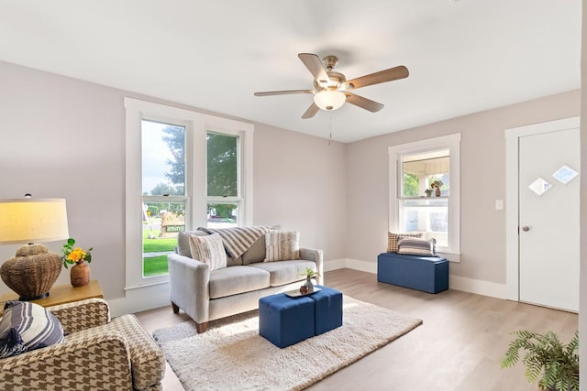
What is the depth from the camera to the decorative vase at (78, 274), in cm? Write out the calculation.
Edge pixels: (81, 260), (81, 286)
Physical size parallel to the image plane ~ 22.0 cm
Apparent size = 286 - 260 = 26 px
Focal length ~ 280 px
Distance from the camera = focal length * physical size / apparent size = 280 * 22.0 / 26 = 236.9 cm
